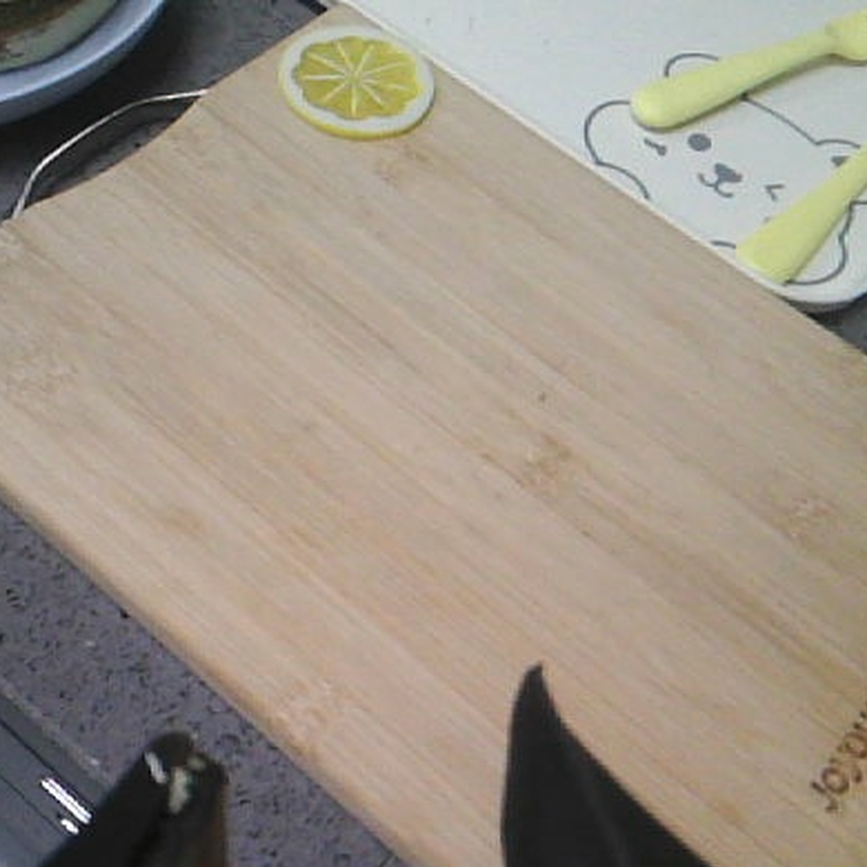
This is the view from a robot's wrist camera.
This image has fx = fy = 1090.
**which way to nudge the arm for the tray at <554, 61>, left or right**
right

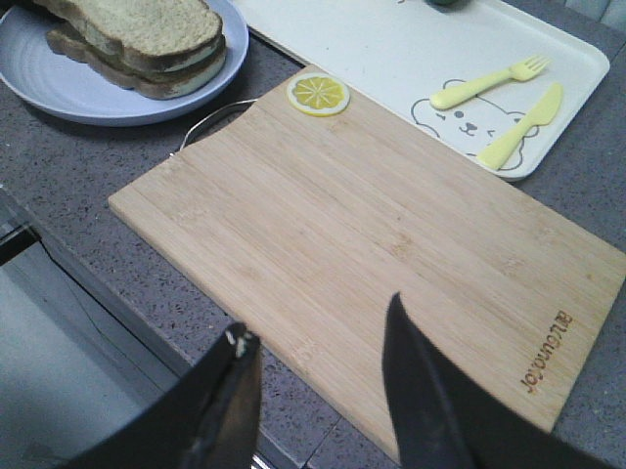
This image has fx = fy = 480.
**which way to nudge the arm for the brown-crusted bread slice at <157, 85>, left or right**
left

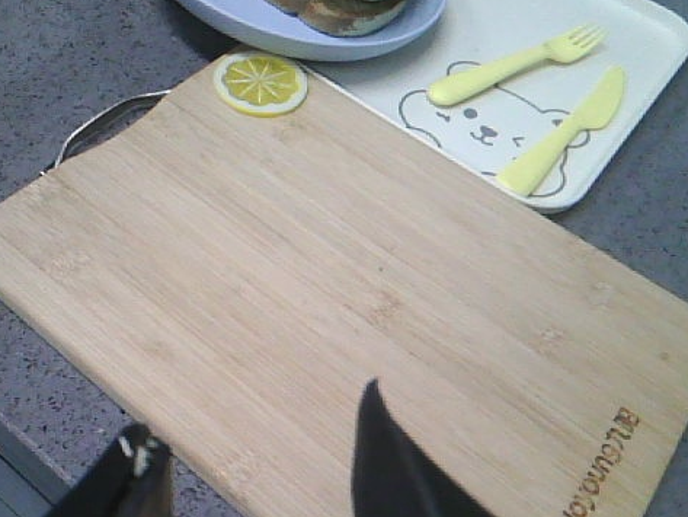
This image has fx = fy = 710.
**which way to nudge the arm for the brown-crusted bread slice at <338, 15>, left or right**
right

